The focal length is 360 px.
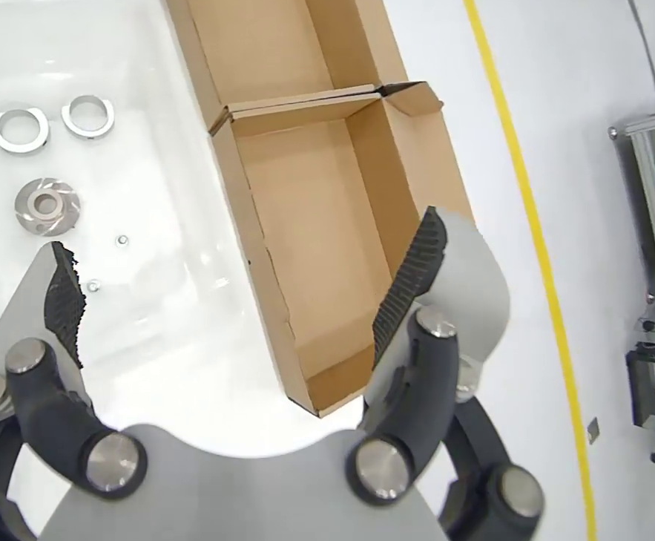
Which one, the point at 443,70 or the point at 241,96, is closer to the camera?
the point at 241,96

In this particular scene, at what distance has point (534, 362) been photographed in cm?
204.9

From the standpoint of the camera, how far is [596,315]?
7.902 feet

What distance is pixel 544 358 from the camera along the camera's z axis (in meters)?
2.099

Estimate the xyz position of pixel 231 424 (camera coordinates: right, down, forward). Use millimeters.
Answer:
(-110, 172, 403)

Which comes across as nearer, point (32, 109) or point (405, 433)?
point (405, 433)

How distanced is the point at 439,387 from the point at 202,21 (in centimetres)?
46.2

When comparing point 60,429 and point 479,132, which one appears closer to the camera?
point 60,429

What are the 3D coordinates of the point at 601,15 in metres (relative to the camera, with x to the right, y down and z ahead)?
(2.041, -1.847, 2.644)

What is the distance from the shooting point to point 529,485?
0.078m

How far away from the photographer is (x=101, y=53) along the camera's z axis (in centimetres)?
30.9

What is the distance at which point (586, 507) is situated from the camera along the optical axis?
7.815 ft

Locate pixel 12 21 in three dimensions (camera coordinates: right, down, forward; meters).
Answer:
(-0.308, -0.244, 0.260)

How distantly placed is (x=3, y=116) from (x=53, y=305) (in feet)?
1.028

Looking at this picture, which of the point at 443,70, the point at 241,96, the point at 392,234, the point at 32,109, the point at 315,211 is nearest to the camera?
the point at 32,109

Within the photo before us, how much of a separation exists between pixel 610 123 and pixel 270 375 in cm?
314.8

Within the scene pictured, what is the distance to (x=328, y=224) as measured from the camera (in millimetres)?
474

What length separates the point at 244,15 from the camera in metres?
0.401

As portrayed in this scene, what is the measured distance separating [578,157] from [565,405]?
4.686 feet

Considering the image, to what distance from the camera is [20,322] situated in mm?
77

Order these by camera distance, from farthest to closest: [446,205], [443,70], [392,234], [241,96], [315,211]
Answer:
[443,70] → [446,205] → [392,234] → [315,211] → [241,96]

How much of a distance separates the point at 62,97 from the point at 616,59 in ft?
12.108

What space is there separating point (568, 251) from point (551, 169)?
0.474 m
